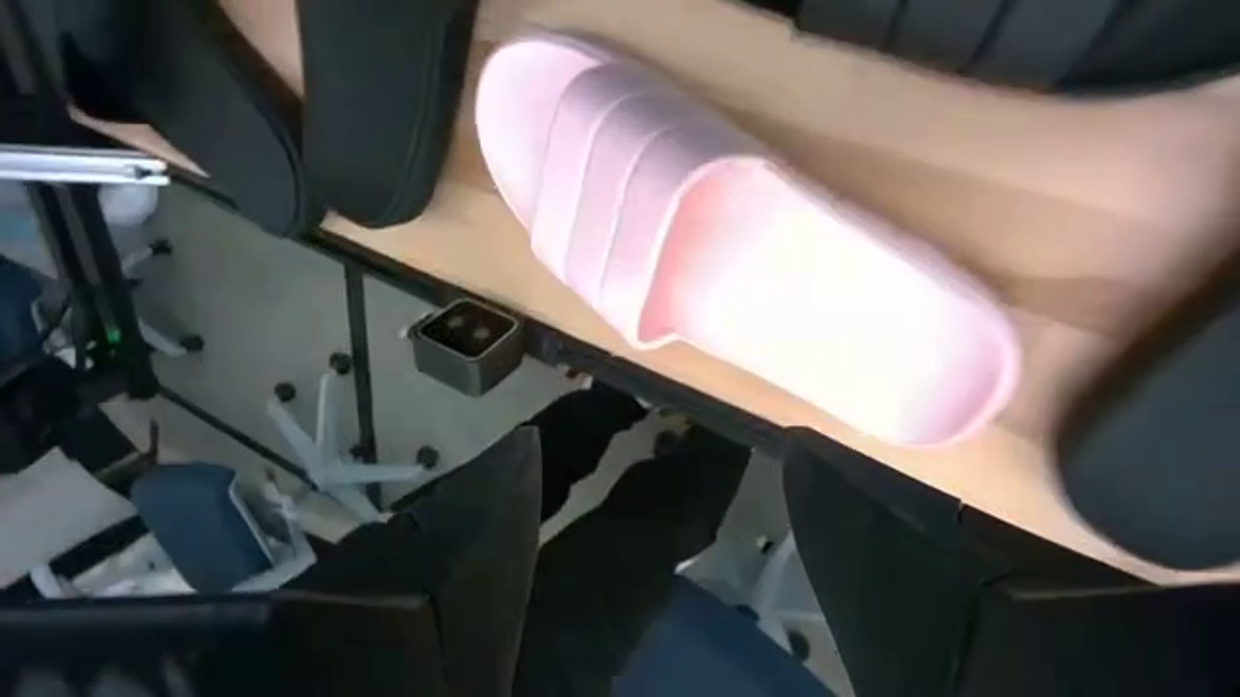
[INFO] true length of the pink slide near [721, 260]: 24.9 cm.
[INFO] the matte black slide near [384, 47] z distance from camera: 29.1 cm.
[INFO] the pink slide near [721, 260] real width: 8.9 cm.
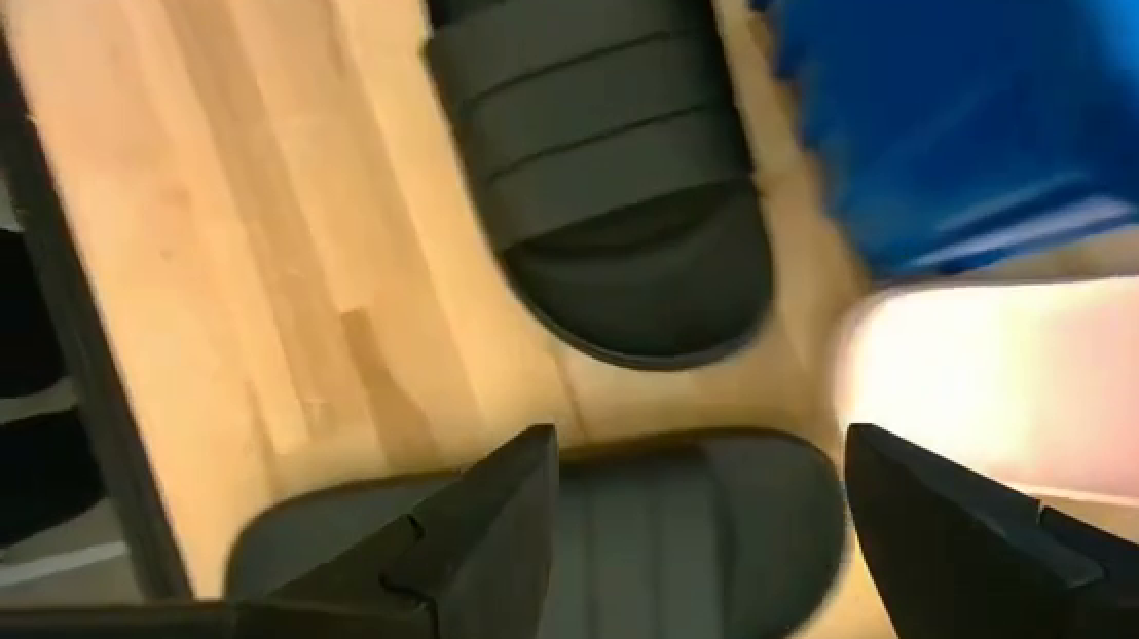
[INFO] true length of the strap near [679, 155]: 9.8 cm.
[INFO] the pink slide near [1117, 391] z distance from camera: 28.1 cm.
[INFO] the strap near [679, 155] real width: 2.4 cm.
